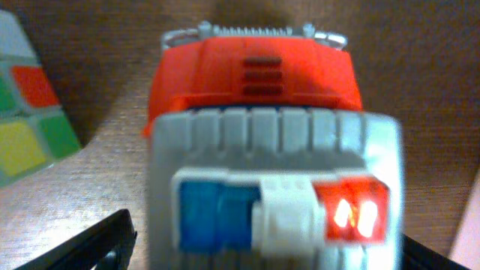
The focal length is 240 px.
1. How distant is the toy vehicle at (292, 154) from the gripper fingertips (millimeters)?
62
